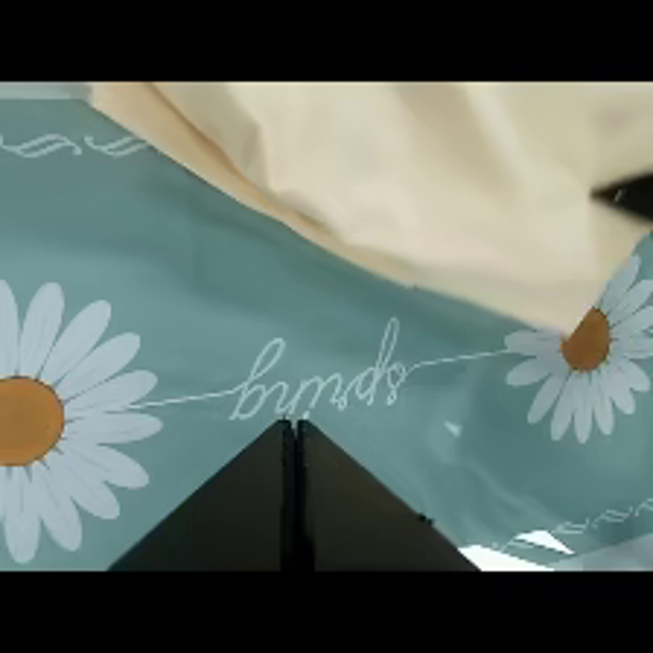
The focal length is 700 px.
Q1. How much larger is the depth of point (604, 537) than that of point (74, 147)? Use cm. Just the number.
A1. 14.8

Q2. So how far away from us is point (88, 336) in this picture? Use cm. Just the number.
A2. 30.8

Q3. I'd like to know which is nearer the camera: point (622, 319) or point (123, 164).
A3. point (123, 164)

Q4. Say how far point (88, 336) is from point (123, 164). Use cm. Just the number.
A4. 7.7

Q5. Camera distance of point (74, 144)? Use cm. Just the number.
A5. 29.8

